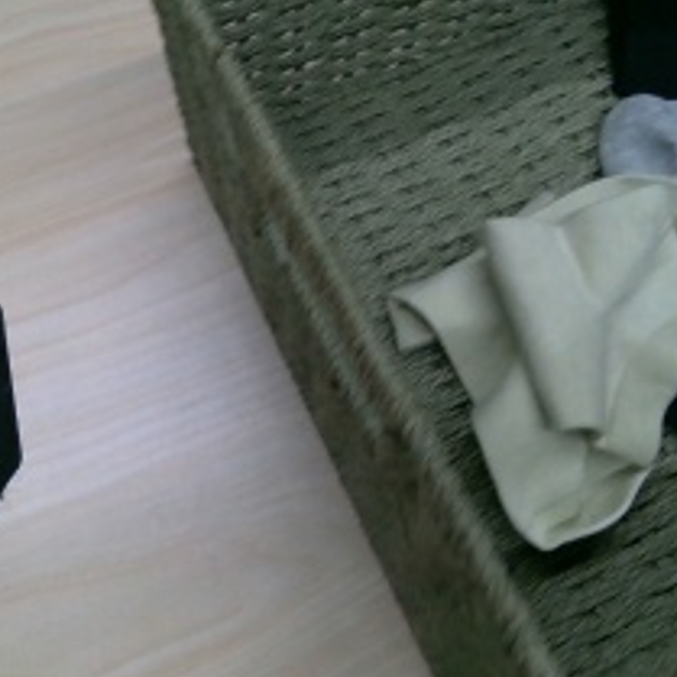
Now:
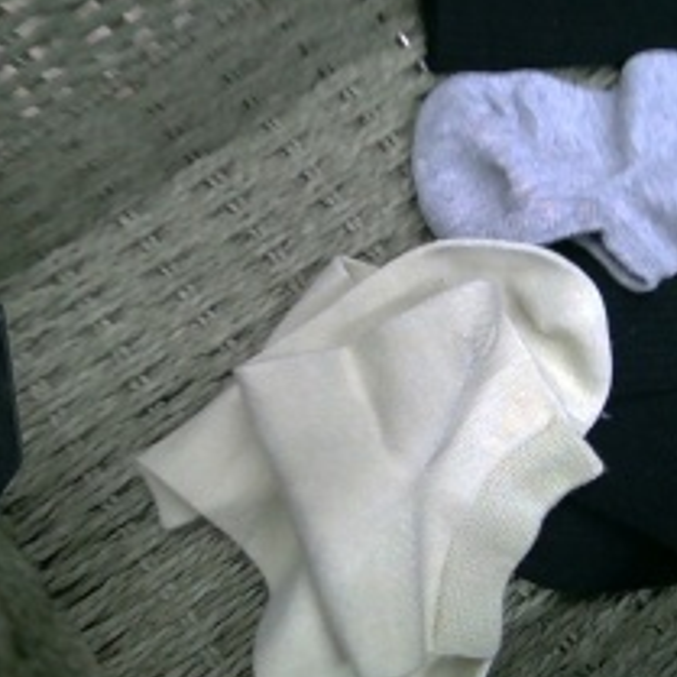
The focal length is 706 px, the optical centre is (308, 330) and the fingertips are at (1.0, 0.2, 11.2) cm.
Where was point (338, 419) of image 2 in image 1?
[554, 258]
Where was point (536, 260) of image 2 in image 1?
out of view
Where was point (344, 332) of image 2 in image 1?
[556, 220]
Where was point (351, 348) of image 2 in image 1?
[562, 227]
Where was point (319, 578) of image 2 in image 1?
[534, 355]
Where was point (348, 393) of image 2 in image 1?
[560, 249]
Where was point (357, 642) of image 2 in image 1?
[560, 400]
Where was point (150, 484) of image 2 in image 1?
[395, 318]
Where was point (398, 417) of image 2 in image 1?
[596, 265]
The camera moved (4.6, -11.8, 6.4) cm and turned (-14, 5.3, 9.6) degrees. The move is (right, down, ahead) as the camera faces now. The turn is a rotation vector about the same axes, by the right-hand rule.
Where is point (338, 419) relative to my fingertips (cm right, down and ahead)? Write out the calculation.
In image 1: (554, 258)
Lens distortion: small
Corrected for the turn = (554, 258) rotated by (14, -5.3, -9.6) degrees = (465, 44)
Shift in y = 44 - 419 = -375 px
Pixels from centre = 44 - 330 = -286 px
Depth = (focal length * move down - pixels from centre * move ahead) / shift = (706 * (-11.8) - (-286) * 6.4) / (-375) = (-8330.8 - (-1830.4)) / (-375) = -6500.4 / (-375) = 17.3 cm
Right of the camera = (x - centre x) * depth / focal length = (338 - 308) * 17.3 / 706 = 0.7 cm
Down from the camera = (y - centre y) * depth / focal length = (419 - 330) * 17.3 / 706 = 2.2 cm
Offset = (right, down, depth) - fingertips = (0.7, 2.2, 17.3) - (1.0, 0.2, 11.2) = (-0.3, 2.0, 6.1) cm
Would closing now pinch that exact spot? no
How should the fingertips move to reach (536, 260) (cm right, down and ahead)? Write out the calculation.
In image 1: out of view, so can't triangulate
Depth by eye: about 18.9 cm
Right of the camera = (x - centre x) * depth / focal length = (536 - 308) * 18.9 / 706 = 6.1 cm
Down from the camera = (y - centre y) * depth / focal length = (260 - 330) * 18.9 / 706 = -1.9 cm
Offset = (right, down, depth) - fingertips = (6.1, -1.9, 18.9) - (1.0, 0.2, 11.2) = (5.1, -2.1, 7.7) cm
Would closing now pinch that exact spot? no
